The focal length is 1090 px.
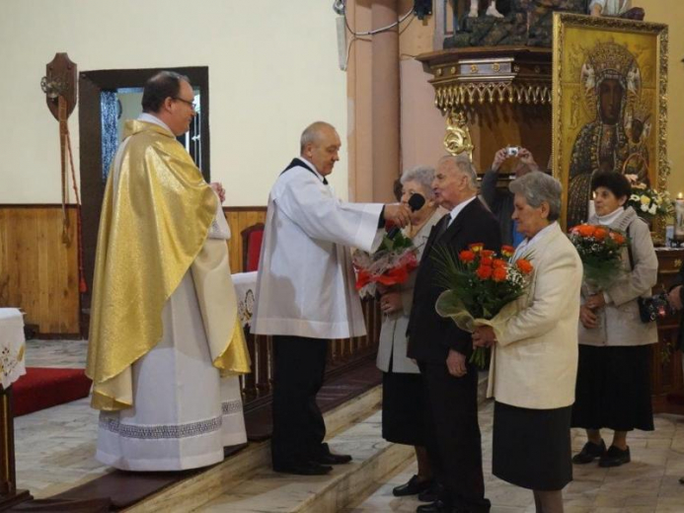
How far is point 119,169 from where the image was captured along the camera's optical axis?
14.0 ft

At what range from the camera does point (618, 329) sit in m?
5.55

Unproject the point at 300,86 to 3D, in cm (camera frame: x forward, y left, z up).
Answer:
(909, 35, 143)

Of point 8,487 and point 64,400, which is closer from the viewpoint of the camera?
point 8,487

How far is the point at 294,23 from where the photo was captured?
911 centimetres

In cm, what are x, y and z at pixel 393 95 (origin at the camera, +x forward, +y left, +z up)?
(860, -41, 128)

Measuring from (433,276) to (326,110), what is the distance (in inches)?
190

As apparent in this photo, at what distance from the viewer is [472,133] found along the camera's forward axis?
7989mm

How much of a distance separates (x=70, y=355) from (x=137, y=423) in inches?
176

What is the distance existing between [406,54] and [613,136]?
192 cm

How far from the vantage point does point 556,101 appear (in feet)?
23.6

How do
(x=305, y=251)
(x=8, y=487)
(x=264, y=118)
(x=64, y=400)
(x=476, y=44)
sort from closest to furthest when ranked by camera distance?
(x=8, y=487) < (x=305, y=251) < (x=64, y=400) < (x=476, y=44) < (x=264, y=118)

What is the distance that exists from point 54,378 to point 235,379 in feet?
7.52

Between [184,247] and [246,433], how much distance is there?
43.8 inches

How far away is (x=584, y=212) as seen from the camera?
7383 mm

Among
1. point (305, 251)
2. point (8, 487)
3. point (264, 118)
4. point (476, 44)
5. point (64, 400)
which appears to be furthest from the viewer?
point (264, 118)

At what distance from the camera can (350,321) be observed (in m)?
4.81

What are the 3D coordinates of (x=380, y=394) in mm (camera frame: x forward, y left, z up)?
(6611, -234, -838)

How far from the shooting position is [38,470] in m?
4.63

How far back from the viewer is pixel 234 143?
9308 millimetres

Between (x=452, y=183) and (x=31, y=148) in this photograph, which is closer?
(x=452, y=183)

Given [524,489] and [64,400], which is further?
[64,400]

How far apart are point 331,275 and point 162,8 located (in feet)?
17.7
